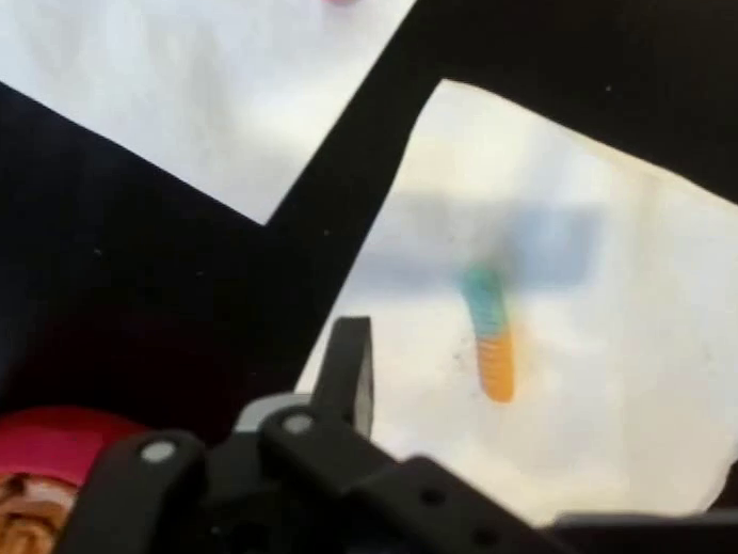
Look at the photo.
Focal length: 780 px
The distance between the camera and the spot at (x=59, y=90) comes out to 24 centimeters.
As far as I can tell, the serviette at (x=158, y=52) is 23 centimeters from the camera.
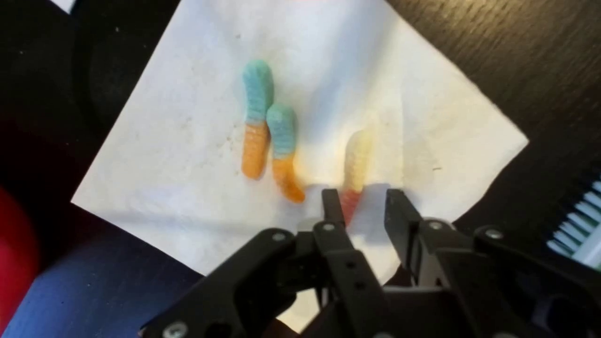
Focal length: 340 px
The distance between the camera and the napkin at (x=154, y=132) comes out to 17 centimeters.
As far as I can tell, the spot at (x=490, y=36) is 15 centimeters from the camera.
